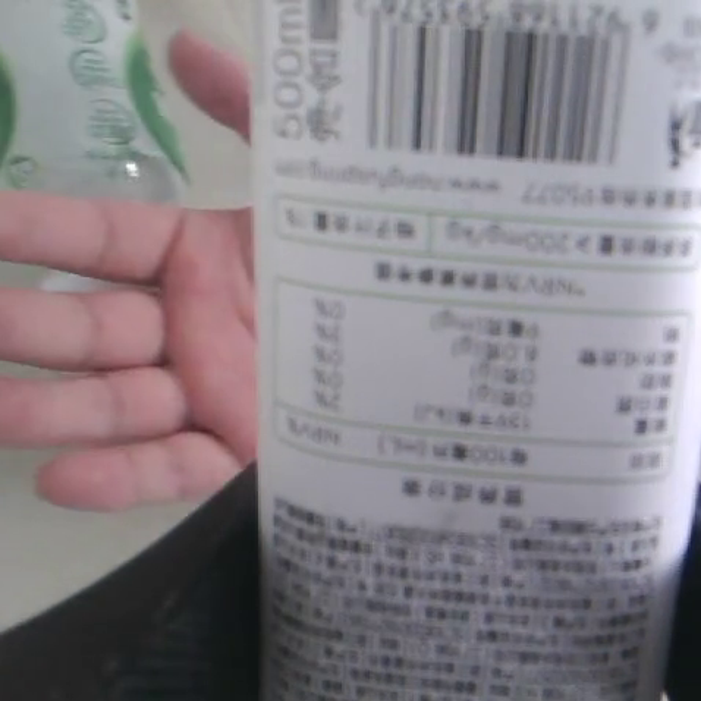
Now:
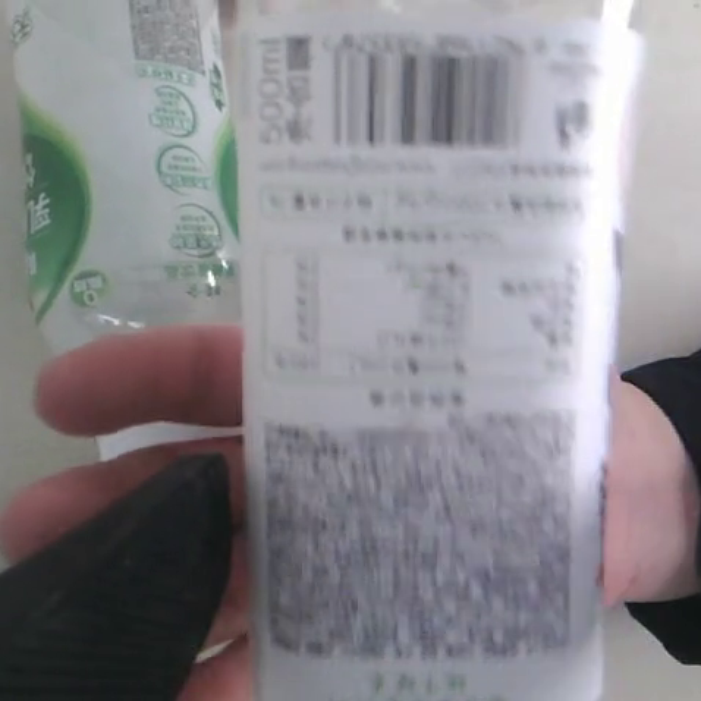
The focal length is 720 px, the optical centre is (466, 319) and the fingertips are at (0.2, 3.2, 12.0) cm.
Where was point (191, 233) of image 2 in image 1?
[106, 124]
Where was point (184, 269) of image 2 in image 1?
[102, 153]
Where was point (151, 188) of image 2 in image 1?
[67, 86]
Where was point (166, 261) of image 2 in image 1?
[86, 147]
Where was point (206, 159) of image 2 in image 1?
[115, 61]
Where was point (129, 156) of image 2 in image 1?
[46, 60]
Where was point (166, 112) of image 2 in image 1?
[76, 21]
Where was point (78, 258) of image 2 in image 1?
[11, 145]
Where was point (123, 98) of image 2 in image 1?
[39, 14]
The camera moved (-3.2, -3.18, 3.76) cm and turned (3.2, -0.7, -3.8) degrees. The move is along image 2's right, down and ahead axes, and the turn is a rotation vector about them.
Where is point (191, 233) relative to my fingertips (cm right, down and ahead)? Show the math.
In image 1: (106, 124)
Lens distortion: small
Corrected for the turn = (106, 124) rotated by (-3.2, 0.7, 3.8) degrees = (134, 145)
Shift in y = 145 - 233 = -88 px
Pixels from centre = 145 - 319 = -174 px
Depth = (focal length * move down - pixels from centre * move ahead) / shift = (720 * (-3.18) - (-174) * 3.76) / (-88) = (-2289.6 - (-654.24)) / (-88) = -1635.36 / (-88) = 18.6 cm
Right of the camera = (x - centre x) * depth / focal length = (191 - 466) * 18.6 / 720 = -7.1 cm
Down from the camera = (y - centre y) * depth / focal length = (233 - 319) * 18.6 / 720 = -2.2 cm
From the fingertips = (right, down, depth) - fingertips = (-7.1, -2.2, 18.6) - (0.2, 3.2, 12.0) = (-7.3, -5.4, 6.6) cm
Is that point where the fingertips would close? no
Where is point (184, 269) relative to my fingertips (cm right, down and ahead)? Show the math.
In image 1: (102, 153)
Lens distortion: small
Corrected for the turn = (102, 153) rotated by (-3.2, 0.7, 3.8) degrees = (128, 173)
Shift in y = 173 - 269 = -96 px
Pixels from centre = 173 - 319 = -146 px
Depth = (focal length * move down - pixels from centre * move ahead) / shift = (720 * (-3.18) - (-146) * 3.76) / (-96) = (-2289.6 - (-548.96)) / (-96) = -1740.64 / (-96) = 18.1 cm
Right of the camera = (x - centre x) * depth / focal length = (184 - 466) * 18.1 / 720 = -7.1 cm
Down from the camera = (y - centre y) * depth / focal length = (269 - 319) * 18.1 / 720 = -1.3 cm
From the fingertips = (right, down, depth) - fingertips = (-7.1, -1.3, 18.1) - (0.2, 3.2, 12.0) = (-7.3, -4.5, 6.1) cm
Is that point where the fingertips would close? no
